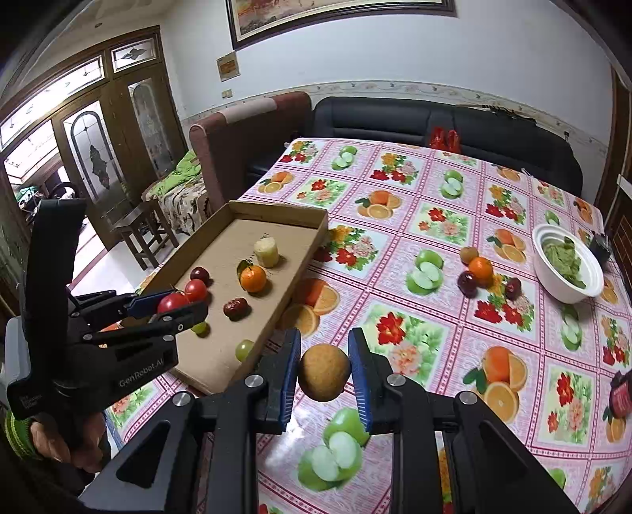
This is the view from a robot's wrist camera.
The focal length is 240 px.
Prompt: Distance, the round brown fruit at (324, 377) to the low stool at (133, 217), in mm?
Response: 2011 millimetres

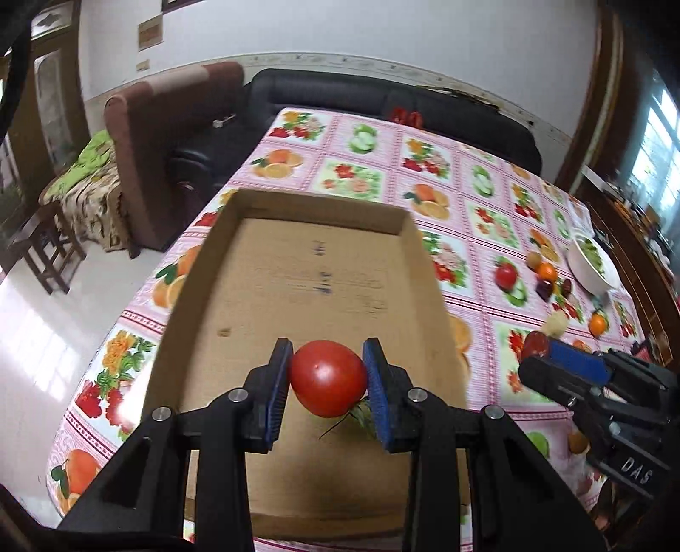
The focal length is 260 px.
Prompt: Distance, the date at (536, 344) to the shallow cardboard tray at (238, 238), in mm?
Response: 282 millimetres

